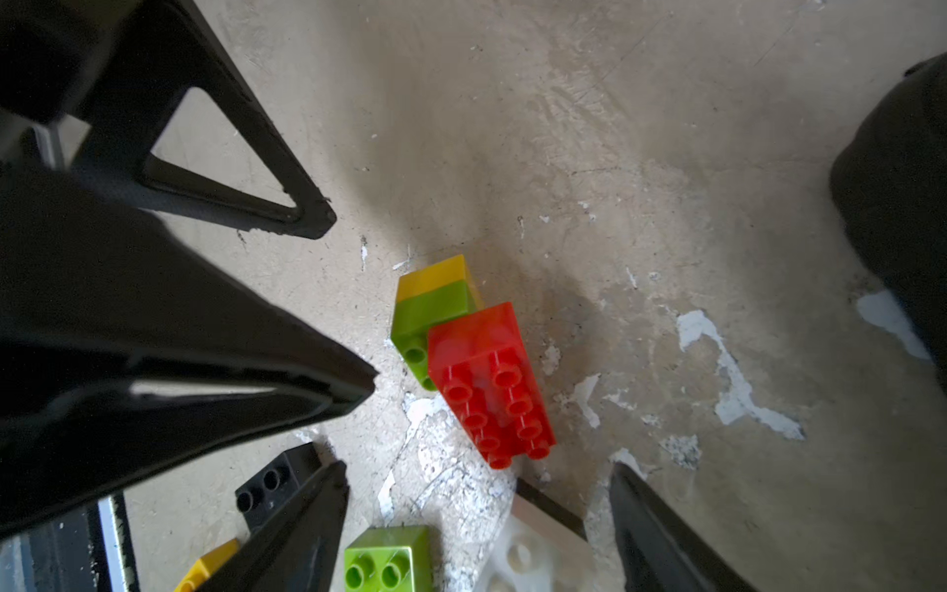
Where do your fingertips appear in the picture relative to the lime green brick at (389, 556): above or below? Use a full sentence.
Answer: In the picture, the fingertips are above the lime green brick at (389, 556).
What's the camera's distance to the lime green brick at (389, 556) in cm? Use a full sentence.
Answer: The image puts the lime green brick at (389, 556) at a depth of 13.8cm.
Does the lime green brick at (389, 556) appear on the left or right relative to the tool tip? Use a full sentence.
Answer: In the photo, the lime green brick at (389, 556) is found to the left of the gripper.
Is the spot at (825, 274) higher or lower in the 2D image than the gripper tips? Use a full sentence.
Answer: In the 2D image, the spot at (825, 274) appears higher than the gripper tips.
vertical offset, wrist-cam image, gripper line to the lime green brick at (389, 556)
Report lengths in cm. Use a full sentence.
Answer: Looking through the wrist camera, the vertical separation between the gripper's forward line and the lime green brick at (389, 556) is 6.4cm down.
